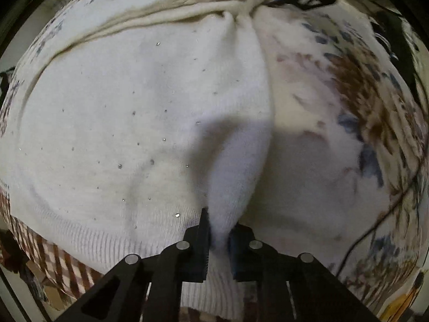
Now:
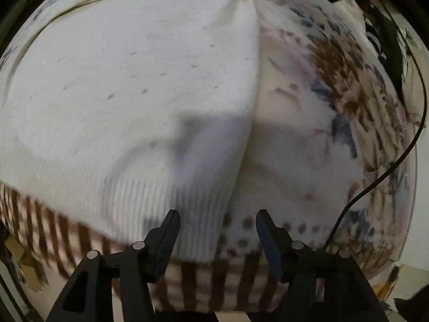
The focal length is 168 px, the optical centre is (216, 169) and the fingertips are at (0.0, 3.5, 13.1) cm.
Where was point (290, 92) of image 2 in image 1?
[317, 131]
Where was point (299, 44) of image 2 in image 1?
[319, 68]
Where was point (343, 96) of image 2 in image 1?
[367, 121]
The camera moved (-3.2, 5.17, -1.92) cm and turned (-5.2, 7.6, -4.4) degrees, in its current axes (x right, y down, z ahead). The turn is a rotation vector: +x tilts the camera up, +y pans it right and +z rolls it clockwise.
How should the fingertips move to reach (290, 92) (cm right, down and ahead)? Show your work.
Same point in image 1: (317, 131)
Lens distortion: too large to triangulate
Depth ~ 14.6 cm
Right of the camera ~ 7.5 cm
Down from the camera ~ -7.9 cm
From the fingertips = (right, down, depth) - fingertips = (7.5, -7.9, 14.6) - (0.0, 3.5, 13.1) = (7.5, -11.4, 1.5) cm
Between the fingers? no
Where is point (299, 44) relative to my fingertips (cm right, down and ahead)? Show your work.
Same point in image 1: (319, 68)
Lens distortion: too large to triangulate
Depth ~ 15.0 cm
Right of the camera ~ 10.6 cm
Down from the camera ~ -16.0 cm
From the fingertips = (right, down, depth) - fingertips = (10.6, -16.0, 15.0) - (0.0, 3.5, 13.1) = (10.6, -19.5, 1.9) cm
Between the fingers? no
